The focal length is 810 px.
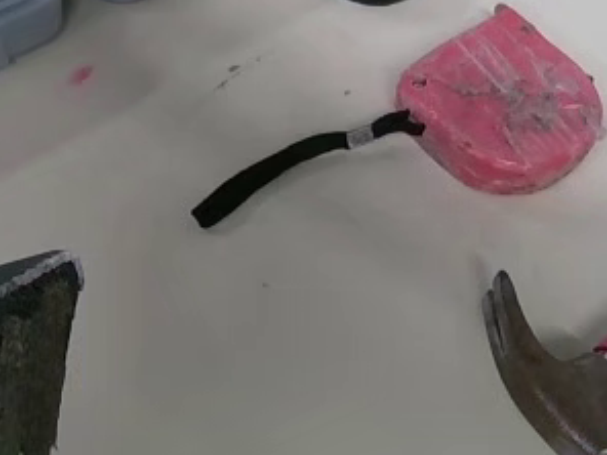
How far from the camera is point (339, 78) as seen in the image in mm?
275

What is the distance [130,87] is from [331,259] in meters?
0.089

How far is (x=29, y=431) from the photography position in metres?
0.081

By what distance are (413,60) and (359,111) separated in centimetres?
3.3

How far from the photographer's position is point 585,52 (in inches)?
11.56

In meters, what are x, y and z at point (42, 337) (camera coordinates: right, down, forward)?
(-0.028, 0.012, 0.086)

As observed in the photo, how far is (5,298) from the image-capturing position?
0.077 meters

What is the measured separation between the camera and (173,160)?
0.248 m

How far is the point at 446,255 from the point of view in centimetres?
24.0

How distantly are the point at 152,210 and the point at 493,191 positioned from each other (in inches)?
4.16

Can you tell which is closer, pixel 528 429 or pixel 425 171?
pixel 528 429

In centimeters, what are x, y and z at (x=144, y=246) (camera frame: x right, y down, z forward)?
(-4.6, 0.6, 23.0)

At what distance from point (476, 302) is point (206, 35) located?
0.426 feet

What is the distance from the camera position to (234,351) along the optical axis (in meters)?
0.216

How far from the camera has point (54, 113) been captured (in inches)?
9.95

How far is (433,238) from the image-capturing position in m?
0.243

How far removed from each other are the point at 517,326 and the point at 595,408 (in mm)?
29

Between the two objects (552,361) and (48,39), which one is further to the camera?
(48,39)

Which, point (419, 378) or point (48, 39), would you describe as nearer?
point (419, 378)

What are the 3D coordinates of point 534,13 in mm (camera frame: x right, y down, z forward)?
(86, -81, 304)

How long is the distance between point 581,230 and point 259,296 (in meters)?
0.102
